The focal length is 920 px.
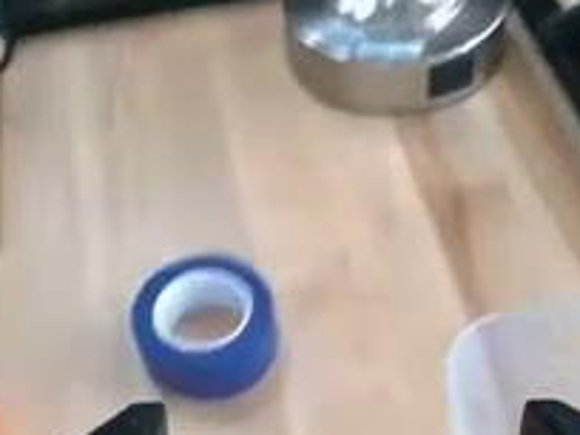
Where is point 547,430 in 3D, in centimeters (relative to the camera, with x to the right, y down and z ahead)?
(2.7, 2.3, 9.6)

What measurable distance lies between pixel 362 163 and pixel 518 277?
0.106 m

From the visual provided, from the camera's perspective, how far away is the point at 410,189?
1.538 feet

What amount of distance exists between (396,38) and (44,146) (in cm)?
20.1

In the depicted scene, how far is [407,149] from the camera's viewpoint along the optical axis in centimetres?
48.8

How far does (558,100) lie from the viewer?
506mm

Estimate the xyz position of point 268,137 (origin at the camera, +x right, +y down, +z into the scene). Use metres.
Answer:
(-0.012, -0.042, 0.503)

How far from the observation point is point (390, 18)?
0.502 metres

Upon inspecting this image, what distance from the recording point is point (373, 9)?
1.656 ft

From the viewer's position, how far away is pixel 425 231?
1.472ft

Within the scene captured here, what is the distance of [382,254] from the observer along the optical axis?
0.441 m

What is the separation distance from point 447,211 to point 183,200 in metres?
0.134

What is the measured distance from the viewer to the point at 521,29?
0.546 metres

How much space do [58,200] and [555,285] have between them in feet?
0.831

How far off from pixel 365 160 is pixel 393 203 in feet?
0.112

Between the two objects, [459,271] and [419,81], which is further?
[419,81]

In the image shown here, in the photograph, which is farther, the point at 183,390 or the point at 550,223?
the point at 550,223

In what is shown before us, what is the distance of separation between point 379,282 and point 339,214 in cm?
4.7

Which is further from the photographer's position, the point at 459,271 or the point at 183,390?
the point at 459,271

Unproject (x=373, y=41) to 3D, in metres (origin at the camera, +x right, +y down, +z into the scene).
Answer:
(0.044, -0.093, 0.498)

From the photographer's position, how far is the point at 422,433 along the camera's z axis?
14.73 inches

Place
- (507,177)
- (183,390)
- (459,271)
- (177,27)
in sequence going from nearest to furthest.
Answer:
(183,390) → (459,271) → (507,177) → (177,27)

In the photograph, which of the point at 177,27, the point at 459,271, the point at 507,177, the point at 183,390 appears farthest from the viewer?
the point at 177,27
